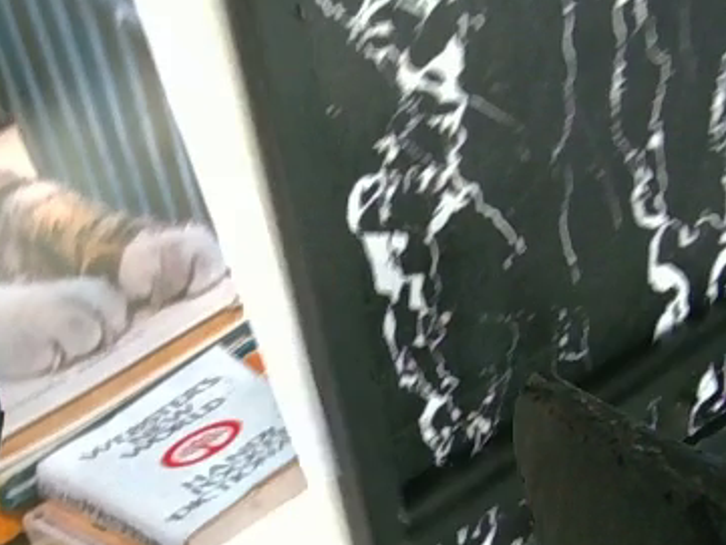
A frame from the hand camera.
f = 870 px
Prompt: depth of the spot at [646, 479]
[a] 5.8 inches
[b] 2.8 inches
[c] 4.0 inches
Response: [c] 4.0 inches

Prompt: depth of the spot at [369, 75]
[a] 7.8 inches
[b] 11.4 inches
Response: [b] 11.4 inches

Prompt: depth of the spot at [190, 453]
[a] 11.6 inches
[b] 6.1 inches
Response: [a] 11.6 inches

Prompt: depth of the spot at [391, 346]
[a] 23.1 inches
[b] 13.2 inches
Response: [b] 13.2 inches

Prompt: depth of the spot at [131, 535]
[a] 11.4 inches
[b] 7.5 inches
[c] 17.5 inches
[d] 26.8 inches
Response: [a] 11.4 inches

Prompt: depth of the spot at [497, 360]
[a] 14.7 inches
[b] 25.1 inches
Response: [a] 14.7 inches

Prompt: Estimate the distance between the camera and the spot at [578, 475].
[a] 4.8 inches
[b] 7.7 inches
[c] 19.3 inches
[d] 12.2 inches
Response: [a] 4.8 inches

